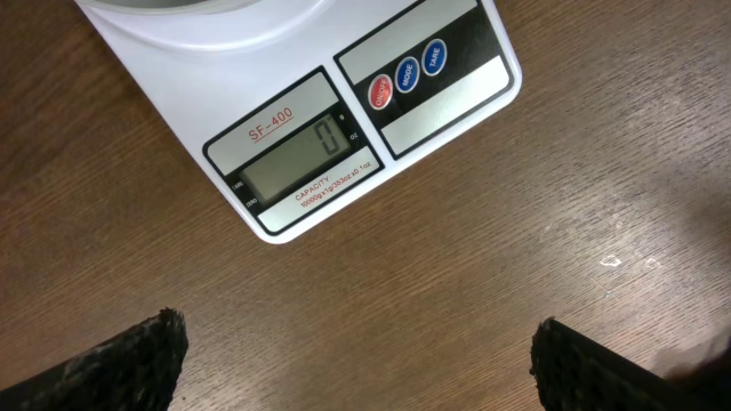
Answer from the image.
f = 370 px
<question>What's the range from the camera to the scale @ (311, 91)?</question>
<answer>0.168 m</answer>
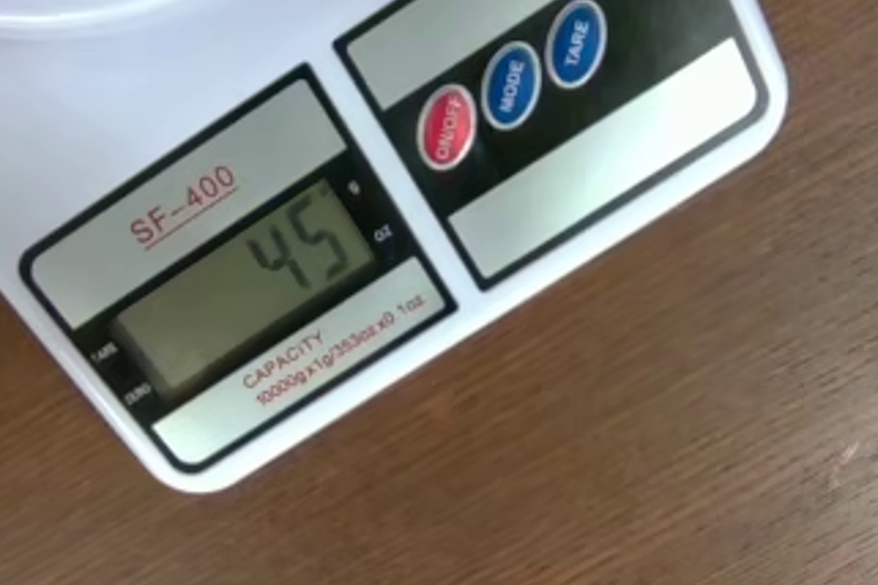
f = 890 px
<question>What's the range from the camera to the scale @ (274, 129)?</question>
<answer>0.167 m</answer>
